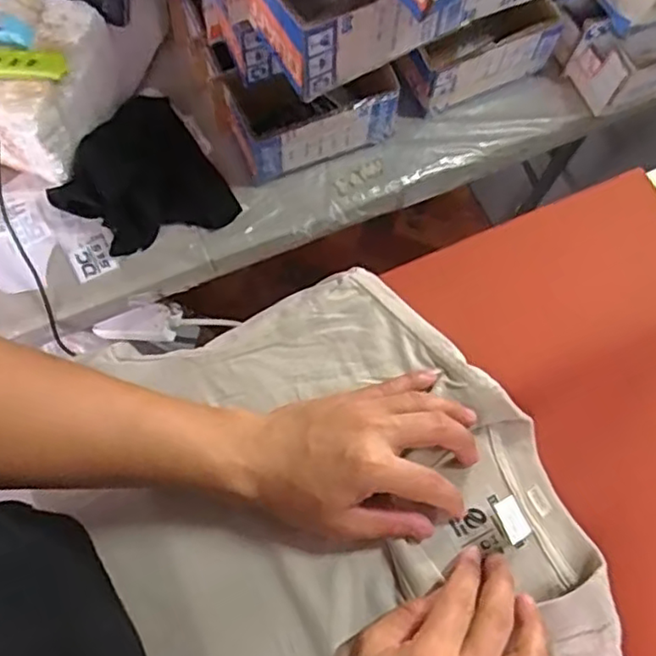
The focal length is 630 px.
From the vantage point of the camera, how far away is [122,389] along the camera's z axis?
37.3 centimetres

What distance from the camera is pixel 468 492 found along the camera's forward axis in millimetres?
426

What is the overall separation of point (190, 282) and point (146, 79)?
24.7 cm

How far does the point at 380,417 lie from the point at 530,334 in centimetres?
14.9

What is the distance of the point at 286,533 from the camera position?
0.415 meters

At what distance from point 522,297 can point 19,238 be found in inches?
18.80

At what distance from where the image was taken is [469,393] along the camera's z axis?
446 mm

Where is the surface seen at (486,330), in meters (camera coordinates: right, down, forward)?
(0.119, 0.002, 0.474)

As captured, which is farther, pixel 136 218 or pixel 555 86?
pixel 555 86

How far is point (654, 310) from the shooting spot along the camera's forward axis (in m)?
0.473

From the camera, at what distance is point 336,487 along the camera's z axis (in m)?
0.375

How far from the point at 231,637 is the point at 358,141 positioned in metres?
0.474

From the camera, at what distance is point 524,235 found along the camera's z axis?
1.603 ft

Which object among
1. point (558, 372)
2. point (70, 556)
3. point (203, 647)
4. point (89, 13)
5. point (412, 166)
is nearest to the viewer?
point (70, 556)

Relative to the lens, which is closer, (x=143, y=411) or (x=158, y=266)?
(x=143, y=411)

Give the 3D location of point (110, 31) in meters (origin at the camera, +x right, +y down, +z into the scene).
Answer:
(-0.209, -0.285, 0.608)

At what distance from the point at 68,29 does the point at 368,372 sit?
0.423m

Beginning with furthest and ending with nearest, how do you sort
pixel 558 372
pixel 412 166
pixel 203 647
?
pixel 412 166, pixel 558 372, pixel 203 647

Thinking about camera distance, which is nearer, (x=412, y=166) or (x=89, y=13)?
(x=89, y=13)

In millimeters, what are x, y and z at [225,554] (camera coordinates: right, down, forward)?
(-67, 149, 413)

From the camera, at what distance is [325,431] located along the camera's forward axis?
0.390 m

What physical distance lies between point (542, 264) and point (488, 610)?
0.252 m

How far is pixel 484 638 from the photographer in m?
0.358
